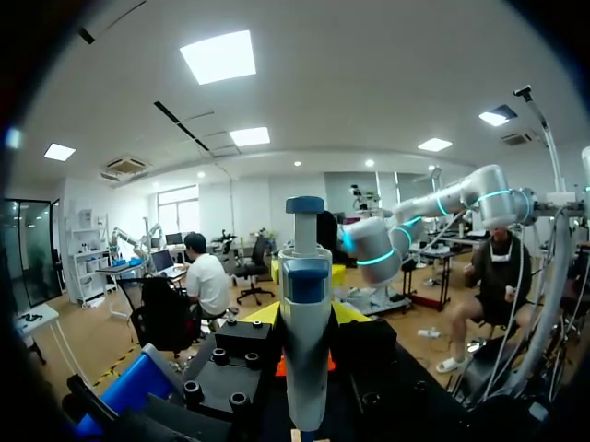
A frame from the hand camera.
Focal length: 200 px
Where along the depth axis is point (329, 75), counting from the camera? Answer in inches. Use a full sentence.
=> From the lens, point (329, 75) is about 60.8 inches away.
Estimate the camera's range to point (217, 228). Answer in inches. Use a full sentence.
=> The range from the camera to point (217, 228) is 198.1 inches.
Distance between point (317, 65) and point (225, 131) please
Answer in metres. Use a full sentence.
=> Measured in 3D, the distance from point (317, 65) to point (225, 131) is 1.766 metres.
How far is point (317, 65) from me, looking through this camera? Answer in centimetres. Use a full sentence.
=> In camera coordinates, point (317, 65) has a depth of 139.1 centimetres.
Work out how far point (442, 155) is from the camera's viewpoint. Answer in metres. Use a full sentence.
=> Point (442, 155) has a depth from the camera of 3.805 metres.
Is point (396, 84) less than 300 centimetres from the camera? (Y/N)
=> Y.
